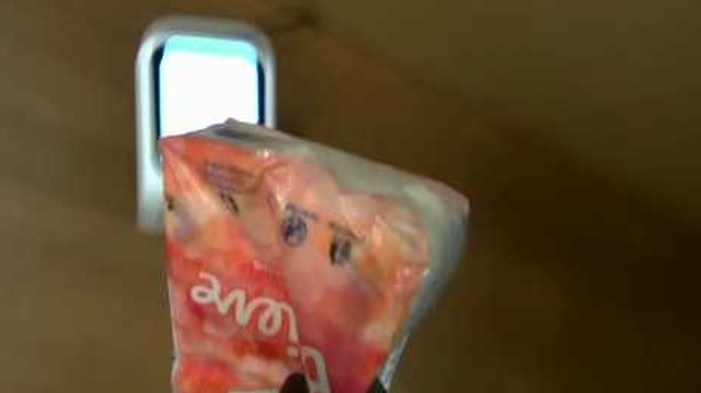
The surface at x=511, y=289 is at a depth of 48 centimetres.
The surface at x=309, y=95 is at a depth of 44 centimetres.
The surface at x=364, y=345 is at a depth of 8 centimetres.
